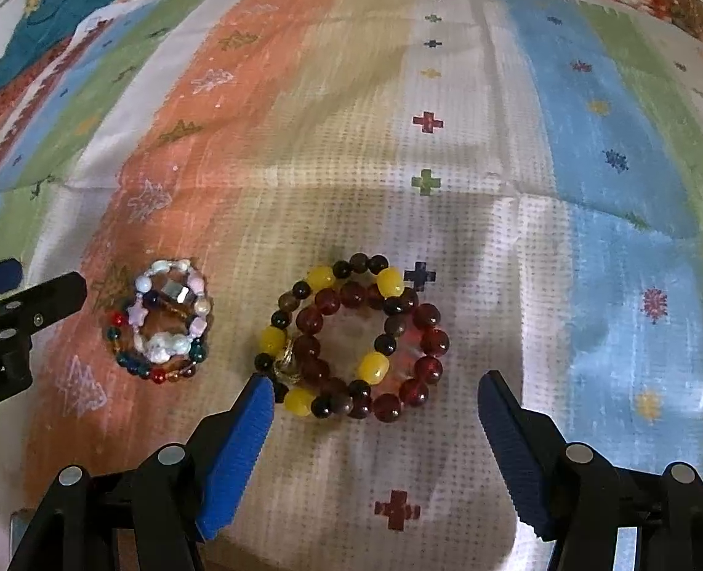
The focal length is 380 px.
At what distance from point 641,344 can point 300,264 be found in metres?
0.194

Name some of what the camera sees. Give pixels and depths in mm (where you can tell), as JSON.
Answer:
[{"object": "striped cloth", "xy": [598, 131], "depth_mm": 226}, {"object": "red-and-yellow bead bracelets", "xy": [355, 338]}]

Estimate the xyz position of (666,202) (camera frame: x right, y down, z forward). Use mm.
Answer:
(223, -61, 196)

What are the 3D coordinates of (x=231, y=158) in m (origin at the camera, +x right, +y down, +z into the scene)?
(-0.083, -0.087, 0.241)

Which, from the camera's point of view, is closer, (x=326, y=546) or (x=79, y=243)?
(x=326, y=546)

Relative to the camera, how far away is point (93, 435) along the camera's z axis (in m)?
0.171

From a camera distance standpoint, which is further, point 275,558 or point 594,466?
point 275,558

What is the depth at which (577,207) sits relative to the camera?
0.193m

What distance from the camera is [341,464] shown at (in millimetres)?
159

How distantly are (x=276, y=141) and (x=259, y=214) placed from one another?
0.192 feet

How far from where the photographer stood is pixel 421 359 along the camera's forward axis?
0.559 ft

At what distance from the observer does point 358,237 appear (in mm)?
205

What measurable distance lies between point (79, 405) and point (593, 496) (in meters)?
0.248

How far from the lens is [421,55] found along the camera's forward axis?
0.271 m

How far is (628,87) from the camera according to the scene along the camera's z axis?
0.252 metres

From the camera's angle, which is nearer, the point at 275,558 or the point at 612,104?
the point at 275,558

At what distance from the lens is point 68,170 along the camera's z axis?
262mm

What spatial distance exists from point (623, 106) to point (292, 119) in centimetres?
28.0
